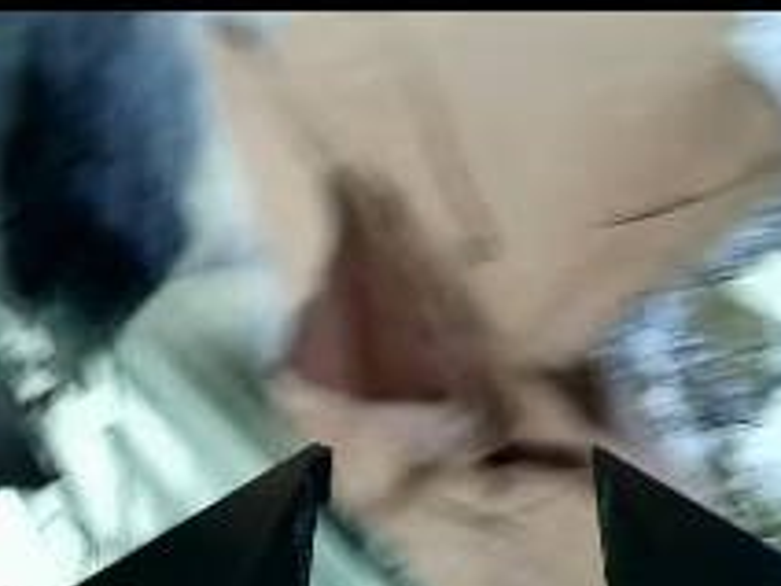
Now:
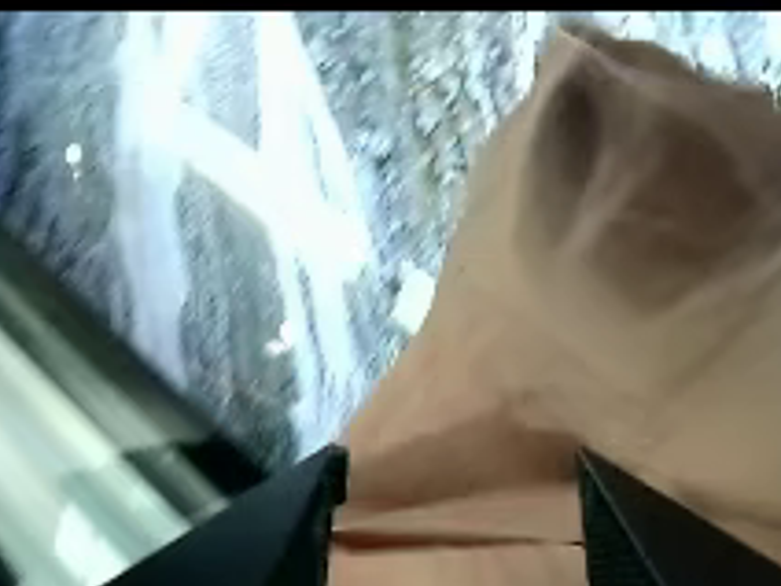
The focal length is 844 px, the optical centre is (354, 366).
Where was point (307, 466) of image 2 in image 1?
on the gripper
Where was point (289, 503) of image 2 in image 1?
on the gripper
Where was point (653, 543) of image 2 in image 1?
on the gripper
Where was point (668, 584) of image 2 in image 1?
on the gripper
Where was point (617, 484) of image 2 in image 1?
on the gripper
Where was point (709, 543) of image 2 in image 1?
on the gripper
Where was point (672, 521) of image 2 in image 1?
on the gripper
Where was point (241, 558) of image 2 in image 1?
on the gripper
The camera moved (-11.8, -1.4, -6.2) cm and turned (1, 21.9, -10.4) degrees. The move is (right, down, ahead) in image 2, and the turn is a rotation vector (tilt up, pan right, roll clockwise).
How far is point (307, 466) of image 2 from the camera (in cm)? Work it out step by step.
In image 1: it moves with the camera, so can't triangulate
Depth ≈ 15.4 cm
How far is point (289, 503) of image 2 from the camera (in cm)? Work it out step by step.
In image 1: it moves with the camera, so can't triangulate
Depth ≈ 13.7 cm
